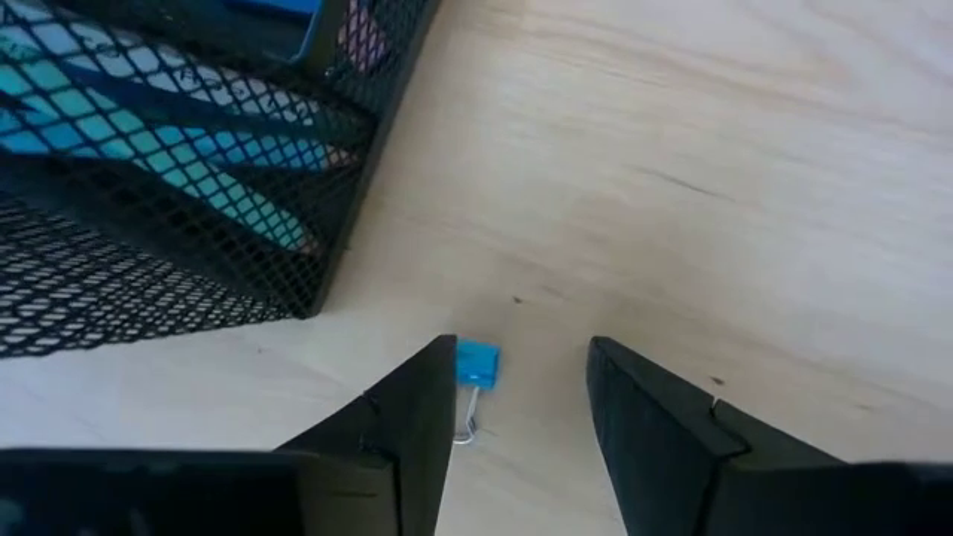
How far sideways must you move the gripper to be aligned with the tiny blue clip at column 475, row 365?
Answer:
1.1 centimetres to the left
